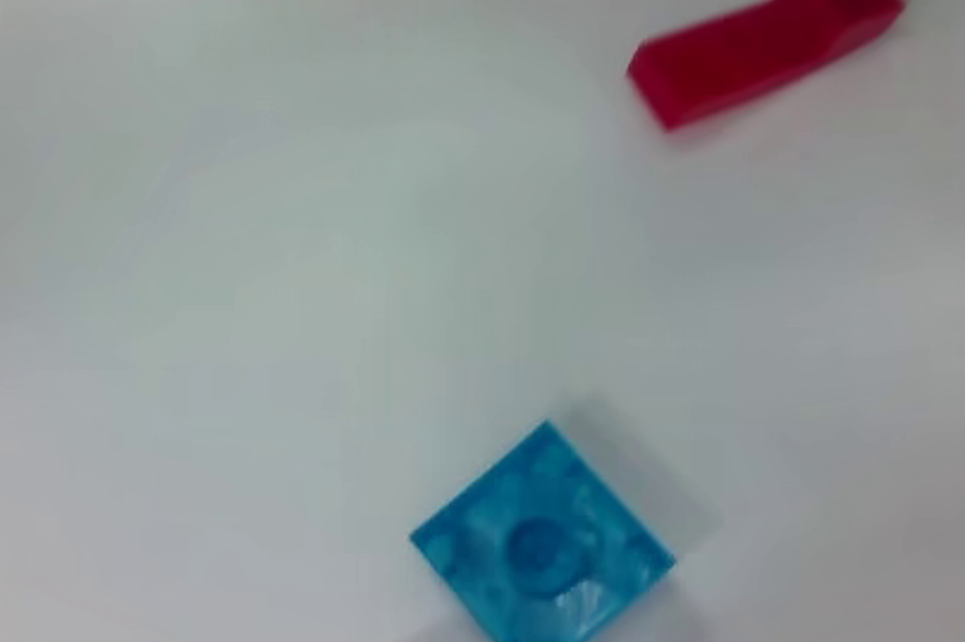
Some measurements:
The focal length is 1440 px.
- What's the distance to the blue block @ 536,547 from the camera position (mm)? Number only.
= 231
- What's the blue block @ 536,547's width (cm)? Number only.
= 3
